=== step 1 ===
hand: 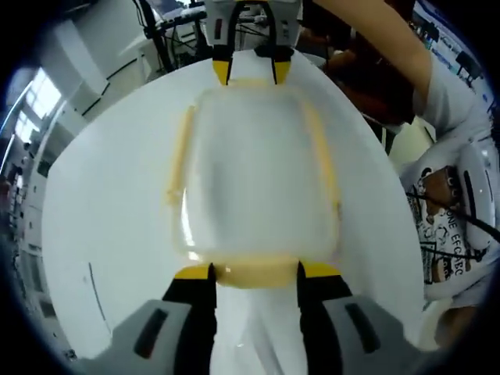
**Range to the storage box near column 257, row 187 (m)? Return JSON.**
{"value_m": 0.191}

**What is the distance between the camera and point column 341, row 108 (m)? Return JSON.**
{"value_m": 0.234}

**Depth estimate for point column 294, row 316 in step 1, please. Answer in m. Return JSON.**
{"value_m": 0.141}

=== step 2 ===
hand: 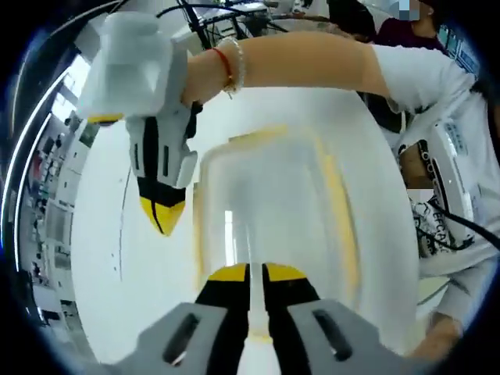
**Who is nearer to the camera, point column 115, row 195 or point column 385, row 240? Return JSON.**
{"value": "point column 385, row 240"}

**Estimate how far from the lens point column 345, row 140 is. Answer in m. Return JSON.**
{"value_m": 0.232}

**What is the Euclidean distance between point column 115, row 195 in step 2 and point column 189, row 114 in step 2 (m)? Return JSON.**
{"value_m": 0.413}

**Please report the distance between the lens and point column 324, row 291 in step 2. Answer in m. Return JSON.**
{"value_m": 0.163}

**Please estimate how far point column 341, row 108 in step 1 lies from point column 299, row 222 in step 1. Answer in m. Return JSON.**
{"value_m": 0.211}

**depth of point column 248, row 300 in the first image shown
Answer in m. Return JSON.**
{"value_m": 0.153}

